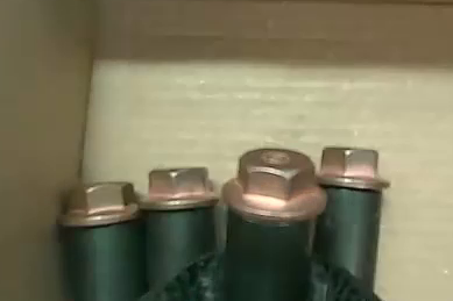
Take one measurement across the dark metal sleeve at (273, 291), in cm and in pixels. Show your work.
Physical size ≈ 1.7 cm
Edge pixels: (224, 287), (306, 294)
Size in pixels = sqrt((306 - 224)^2 + (294 - 287)^2) = 82 px
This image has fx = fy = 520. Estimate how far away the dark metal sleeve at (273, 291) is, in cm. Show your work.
Depth = focal length * physical size / size in pixels = 520 * 1.7 / 82 = 10.8 cm
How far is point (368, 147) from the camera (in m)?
0.15
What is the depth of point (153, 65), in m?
0.15
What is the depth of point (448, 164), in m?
0.15
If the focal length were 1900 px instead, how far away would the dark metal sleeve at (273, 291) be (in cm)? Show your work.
Depth = focal length * physical size / size in pixels = 1900 * 1.7 / 82 = 39.4 cm
